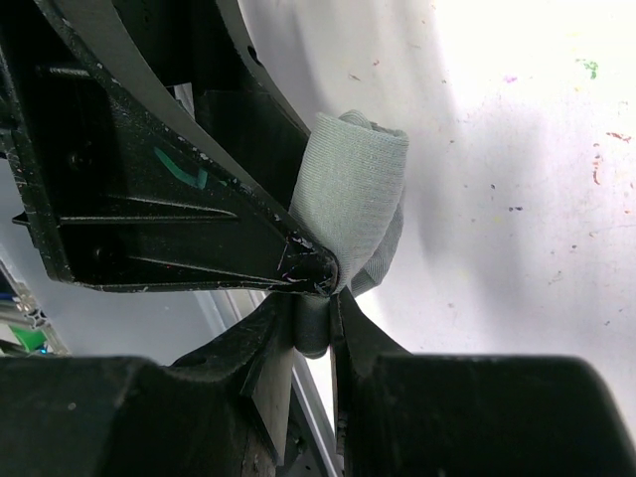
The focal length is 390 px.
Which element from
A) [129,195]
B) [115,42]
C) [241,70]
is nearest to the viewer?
[115,42]

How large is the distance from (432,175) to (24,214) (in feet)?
0.590

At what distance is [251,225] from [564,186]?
15.2cm

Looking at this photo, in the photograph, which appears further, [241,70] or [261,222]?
[241,70]

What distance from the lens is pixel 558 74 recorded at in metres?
0.164

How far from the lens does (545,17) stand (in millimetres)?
158

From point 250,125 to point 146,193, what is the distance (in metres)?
0.054

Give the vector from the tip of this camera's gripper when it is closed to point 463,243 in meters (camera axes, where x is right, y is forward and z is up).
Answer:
(0.083, 0.072, 0.014)

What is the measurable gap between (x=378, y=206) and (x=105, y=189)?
3.27 inches

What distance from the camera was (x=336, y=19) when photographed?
0.198 metres

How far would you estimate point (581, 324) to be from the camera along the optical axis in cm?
20.8

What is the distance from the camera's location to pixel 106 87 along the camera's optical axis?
0.093m

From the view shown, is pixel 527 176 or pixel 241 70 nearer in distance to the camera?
pixel 241 70

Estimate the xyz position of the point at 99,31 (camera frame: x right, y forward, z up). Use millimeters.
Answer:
(-55, 93, 50)

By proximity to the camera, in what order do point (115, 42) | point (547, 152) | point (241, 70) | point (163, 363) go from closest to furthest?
point (115, 42), point (241, 70), point (547, 152), point (163, 363)

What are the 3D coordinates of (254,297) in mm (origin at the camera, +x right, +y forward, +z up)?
(-61, 337, -52)

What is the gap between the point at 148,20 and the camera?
0.133 metres

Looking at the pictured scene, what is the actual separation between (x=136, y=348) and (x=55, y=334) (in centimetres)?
25.1

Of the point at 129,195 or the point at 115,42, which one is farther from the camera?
the point at 129,195

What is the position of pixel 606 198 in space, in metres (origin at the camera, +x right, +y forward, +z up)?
(0.128, 0.176, 0.018)

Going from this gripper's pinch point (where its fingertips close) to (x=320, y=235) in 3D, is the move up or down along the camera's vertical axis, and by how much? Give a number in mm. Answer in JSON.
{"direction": "up", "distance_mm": 19}

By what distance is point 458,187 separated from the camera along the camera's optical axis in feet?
0.682

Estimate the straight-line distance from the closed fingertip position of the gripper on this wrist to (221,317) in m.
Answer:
0.251

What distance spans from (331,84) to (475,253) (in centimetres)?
12.4

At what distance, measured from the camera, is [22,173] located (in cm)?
10.4

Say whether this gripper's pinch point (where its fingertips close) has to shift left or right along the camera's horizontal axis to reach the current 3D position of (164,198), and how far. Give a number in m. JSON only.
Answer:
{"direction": "left", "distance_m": 0.043}

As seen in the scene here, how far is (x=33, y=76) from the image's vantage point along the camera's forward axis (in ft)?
0.309
